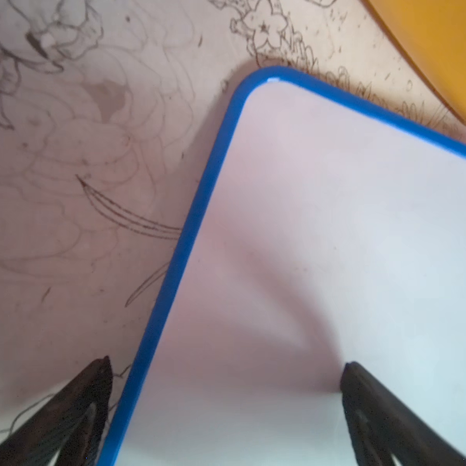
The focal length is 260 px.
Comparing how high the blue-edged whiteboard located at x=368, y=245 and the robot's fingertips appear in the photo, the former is higher.
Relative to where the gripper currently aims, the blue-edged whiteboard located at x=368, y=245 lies 5.5 centimetres to the right and 3.6 centimetres up.
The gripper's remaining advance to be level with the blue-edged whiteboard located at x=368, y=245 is 2.6 centimetres.
